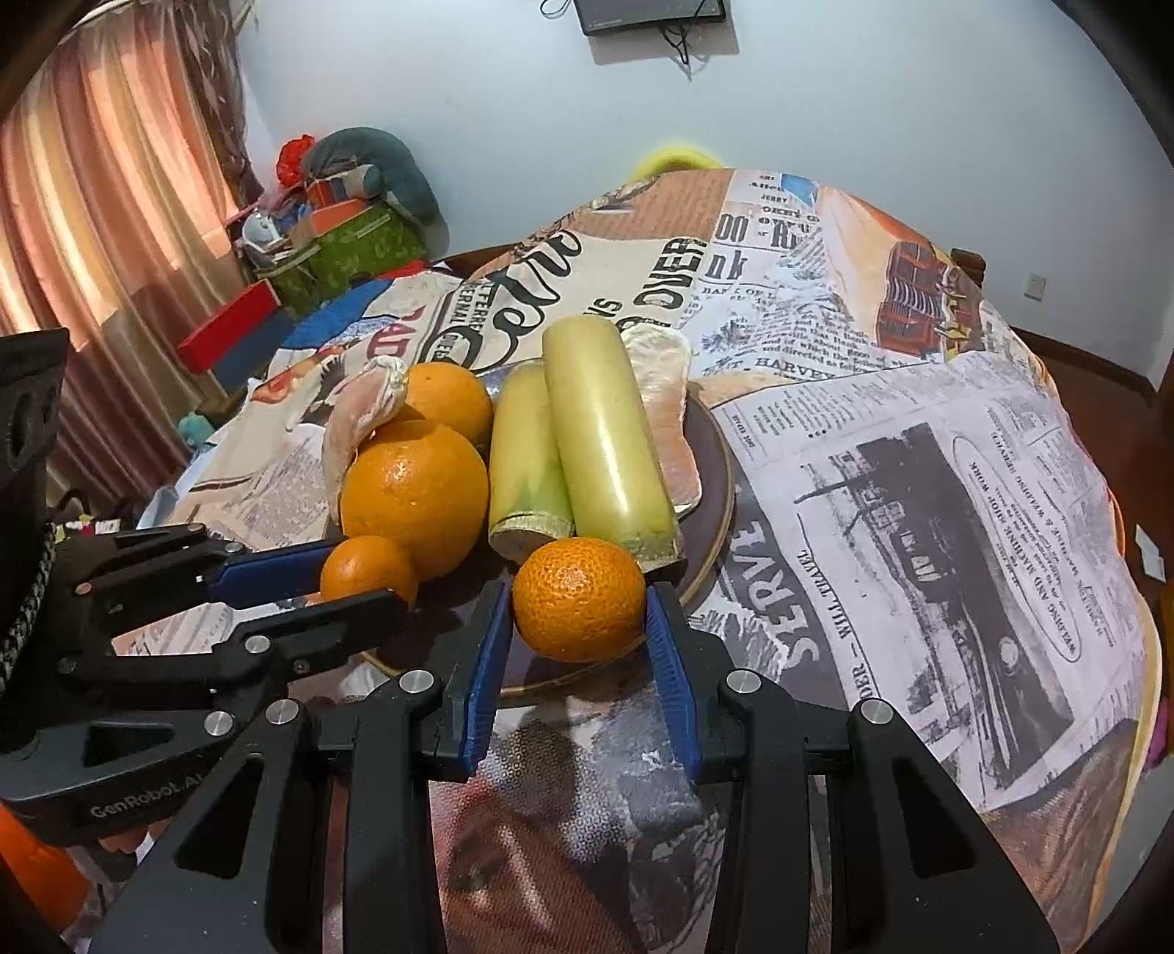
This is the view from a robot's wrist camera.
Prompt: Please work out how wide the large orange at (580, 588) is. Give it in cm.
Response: ~3.4 centimetres.

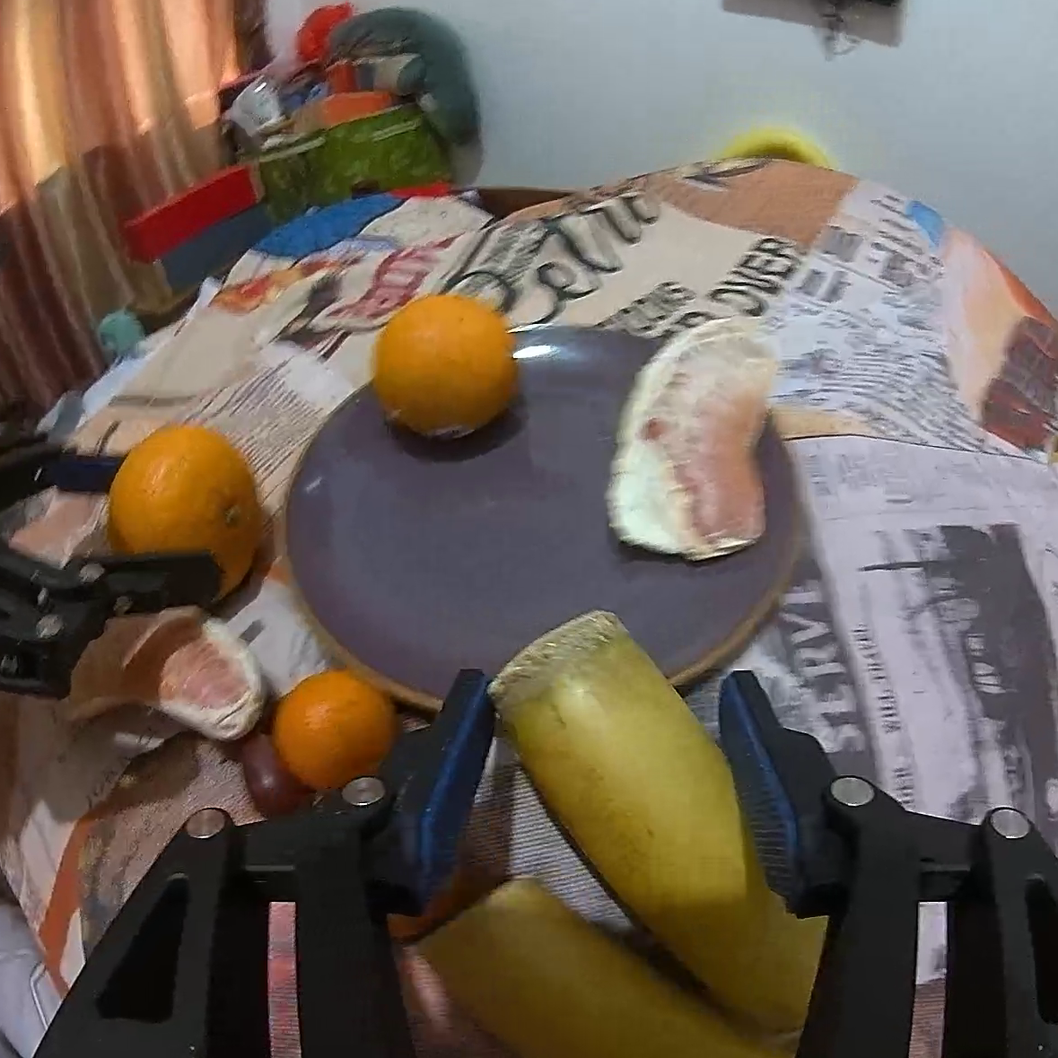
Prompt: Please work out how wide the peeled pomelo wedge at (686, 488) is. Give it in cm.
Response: ~5.2 centimetres.

